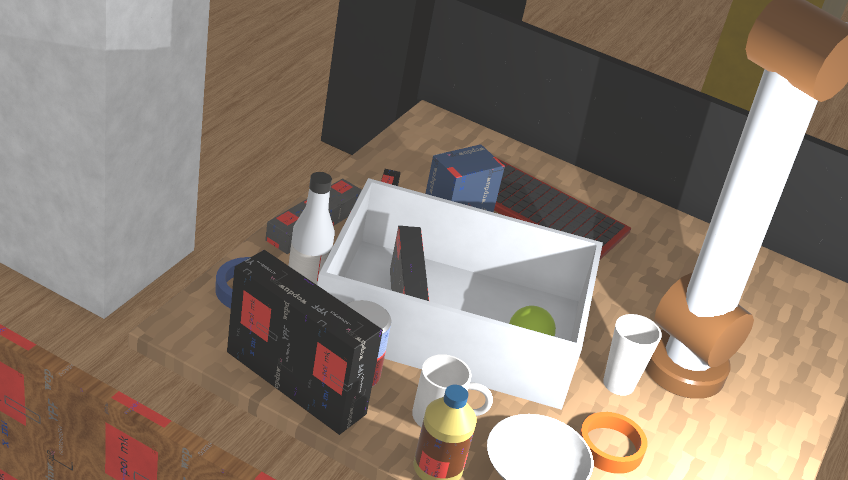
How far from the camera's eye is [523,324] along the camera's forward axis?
177.2 centimetres

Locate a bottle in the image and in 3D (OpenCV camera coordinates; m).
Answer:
(313, 230), at (-0.157, -0.013, 1.711)

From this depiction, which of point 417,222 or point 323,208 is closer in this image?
point 323,208

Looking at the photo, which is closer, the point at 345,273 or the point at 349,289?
the point at 349,289

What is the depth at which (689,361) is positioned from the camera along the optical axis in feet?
5.852

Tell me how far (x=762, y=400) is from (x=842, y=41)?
617mm

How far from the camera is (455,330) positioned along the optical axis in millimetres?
1693

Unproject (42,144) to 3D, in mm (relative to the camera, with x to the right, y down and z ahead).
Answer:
(-844, -211, 2669)

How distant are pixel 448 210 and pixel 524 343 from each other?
0.991 feet

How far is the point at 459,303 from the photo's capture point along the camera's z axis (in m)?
1.877

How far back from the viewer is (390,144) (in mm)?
2210

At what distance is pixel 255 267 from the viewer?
1.620 meters

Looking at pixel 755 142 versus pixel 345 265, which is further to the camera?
pixel 345 265

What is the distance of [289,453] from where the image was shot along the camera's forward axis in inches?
103.68

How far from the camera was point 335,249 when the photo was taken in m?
1.743

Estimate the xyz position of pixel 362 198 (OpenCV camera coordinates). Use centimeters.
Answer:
(-9.5, -6.4, 185.4)

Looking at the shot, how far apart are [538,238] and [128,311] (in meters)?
1.370

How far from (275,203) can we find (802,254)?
5.383 ft

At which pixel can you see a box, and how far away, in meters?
[303, 340], 1.586 meters
